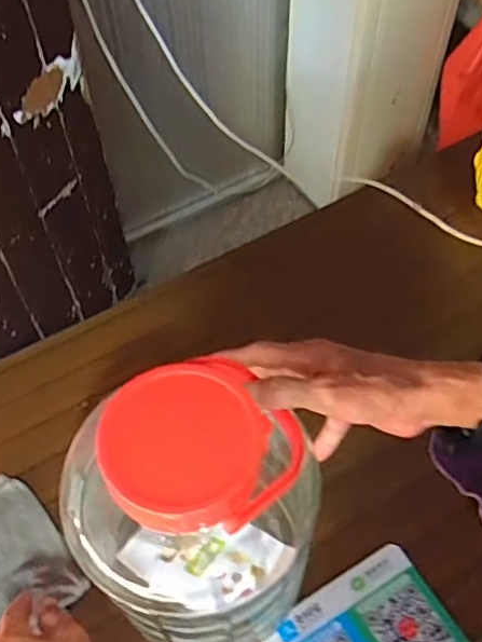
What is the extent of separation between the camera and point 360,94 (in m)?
1.746

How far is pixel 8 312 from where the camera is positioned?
1.328 m

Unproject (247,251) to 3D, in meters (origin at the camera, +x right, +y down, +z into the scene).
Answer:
(0.008, -0.104, 0.958)

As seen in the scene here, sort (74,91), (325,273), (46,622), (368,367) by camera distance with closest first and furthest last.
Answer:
(368,367) → (46,622) → (325,273) → (74,91)

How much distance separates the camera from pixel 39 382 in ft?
2.624

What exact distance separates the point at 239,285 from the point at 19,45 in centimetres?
58.0

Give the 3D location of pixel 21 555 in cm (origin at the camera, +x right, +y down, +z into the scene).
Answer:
(-23.9, 25.5, 65.5)

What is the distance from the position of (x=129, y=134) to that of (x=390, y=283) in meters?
0.905

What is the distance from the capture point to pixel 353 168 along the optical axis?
1.969m

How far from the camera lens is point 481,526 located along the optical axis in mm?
685

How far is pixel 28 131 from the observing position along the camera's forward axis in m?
1.178

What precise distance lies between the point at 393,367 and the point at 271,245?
0.552m

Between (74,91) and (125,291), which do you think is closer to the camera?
(74,91)

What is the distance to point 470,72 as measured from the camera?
1622 millimetres

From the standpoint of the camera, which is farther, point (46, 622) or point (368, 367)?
point (46, 622)

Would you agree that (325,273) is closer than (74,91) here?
Yes

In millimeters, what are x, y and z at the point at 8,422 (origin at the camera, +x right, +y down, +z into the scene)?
(-296, 130, 770)

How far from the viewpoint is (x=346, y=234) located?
3.080 ft

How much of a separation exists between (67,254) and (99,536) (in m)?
0.966

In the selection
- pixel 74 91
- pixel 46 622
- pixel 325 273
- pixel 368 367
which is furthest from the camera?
pixel 74 91

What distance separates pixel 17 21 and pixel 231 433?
943 mm

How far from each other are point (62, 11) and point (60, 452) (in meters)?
0.839

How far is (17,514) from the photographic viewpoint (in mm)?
683
